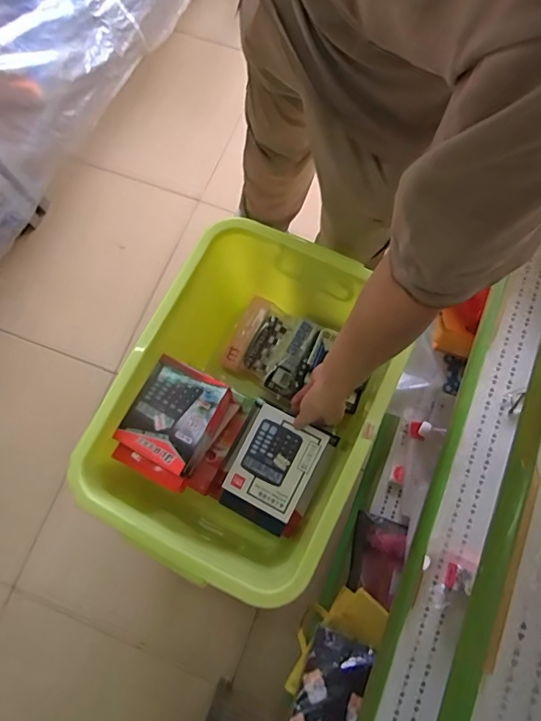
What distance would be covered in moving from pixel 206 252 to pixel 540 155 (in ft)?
1.875

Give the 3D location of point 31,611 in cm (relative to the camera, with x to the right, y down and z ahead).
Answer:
(-62.1, 65.5, 122.0)

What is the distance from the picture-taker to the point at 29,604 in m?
1.226

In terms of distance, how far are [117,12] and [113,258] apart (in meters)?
0.754

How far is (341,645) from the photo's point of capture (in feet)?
3.118

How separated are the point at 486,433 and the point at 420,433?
29.5cm

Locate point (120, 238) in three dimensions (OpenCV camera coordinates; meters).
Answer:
(-0.480, -0.390, 1.504)

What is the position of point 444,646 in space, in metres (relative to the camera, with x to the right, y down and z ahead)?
(0.266, 0.438, 0.717)

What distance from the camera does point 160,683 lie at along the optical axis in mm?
1121

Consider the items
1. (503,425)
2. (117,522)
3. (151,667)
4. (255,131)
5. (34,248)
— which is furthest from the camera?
(34,248)

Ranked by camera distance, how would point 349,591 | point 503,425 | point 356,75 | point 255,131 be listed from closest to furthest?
point 356,75 < point 503,425 < point 255,131 < point 349,591

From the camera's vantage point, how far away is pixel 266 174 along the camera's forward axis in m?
1.050

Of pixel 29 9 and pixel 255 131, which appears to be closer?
pixel 255 131

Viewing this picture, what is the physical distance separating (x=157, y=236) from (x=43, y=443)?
72.0 centimetres

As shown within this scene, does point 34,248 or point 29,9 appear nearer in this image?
point 29,9

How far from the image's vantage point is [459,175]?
11.19 inches

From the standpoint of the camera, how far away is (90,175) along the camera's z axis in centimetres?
154.5

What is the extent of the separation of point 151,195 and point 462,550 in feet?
4.409

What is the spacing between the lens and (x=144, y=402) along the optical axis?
2.392 feet

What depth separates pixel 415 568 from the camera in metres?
0.757

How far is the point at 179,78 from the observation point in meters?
1.700

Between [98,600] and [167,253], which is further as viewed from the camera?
[167,253]

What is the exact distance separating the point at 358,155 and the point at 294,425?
0.397 meters
